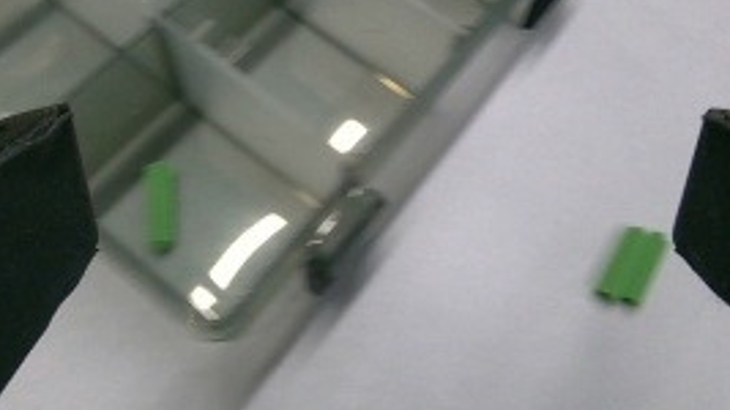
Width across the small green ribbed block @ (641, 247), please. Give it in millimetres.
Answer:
around 13 millimetres
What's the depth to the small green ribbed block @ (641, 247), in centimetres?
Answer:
around 18 centimetres
